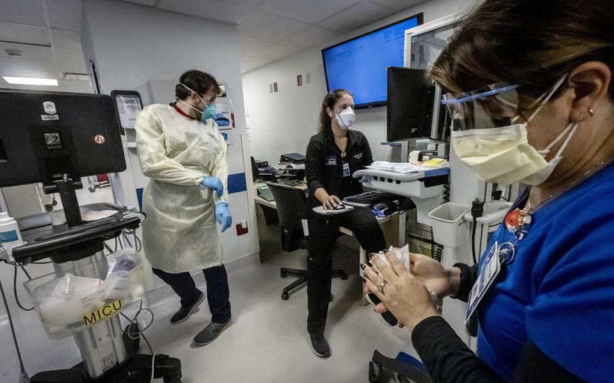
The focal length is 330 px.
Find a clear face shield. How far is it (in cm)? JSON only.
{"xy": [494, 106], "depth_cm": 52.4}
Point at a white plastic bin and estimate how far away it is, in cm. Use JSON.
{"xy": [87, 295], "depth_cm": 91.7}
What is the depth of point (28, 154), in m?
0.912
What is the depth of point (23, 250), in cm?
81.2
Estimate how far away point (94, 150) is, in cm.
102.0
